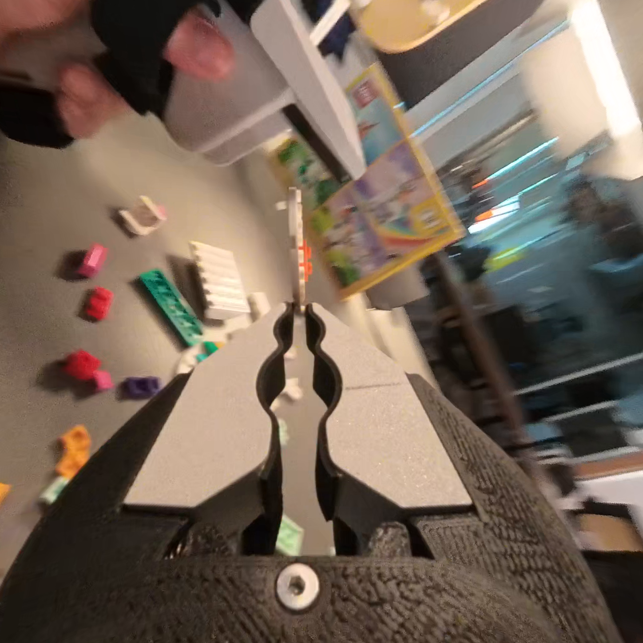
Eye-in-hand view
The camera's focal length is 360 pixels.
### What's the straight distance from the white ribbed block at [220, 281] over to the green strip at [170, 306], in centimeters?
about 4 cm

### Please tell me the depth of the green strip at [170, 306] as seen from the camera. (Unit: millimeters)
about 197 mm

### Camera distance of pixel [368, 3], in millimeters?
about 391 mm

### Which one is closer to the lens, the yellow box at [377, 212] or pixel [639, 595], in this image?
the yellow box at [377, 212]

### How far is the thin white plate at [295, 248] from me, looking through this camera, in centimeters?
about 14 cm

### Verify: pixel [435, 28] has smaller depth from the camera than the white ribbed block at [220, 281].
no

